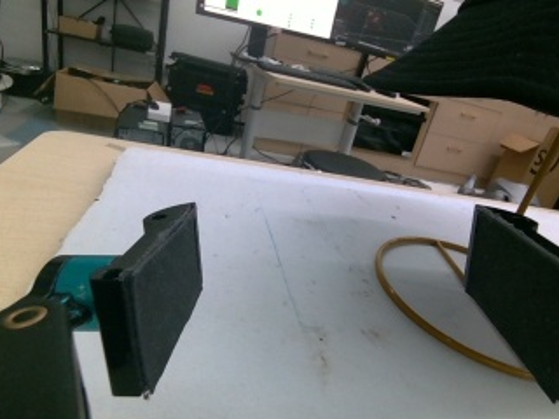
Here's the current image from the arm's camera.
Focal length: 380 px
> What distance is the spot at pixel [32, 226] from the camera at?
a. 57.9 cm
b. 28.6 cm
b
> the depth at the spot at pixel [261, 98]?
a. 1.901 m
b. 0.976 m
a
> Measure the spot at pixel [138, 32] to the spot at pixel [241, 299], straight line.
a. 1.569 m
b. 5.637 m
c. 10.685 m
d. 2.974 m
d
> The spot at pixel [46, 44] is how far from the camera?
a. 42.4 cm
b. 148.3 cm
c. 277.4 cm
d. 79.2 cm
c
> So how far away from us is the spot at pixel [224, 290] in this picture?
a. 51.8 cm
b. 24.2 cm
b
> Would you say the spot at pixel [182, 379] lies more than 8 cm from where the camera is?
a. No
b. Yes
b
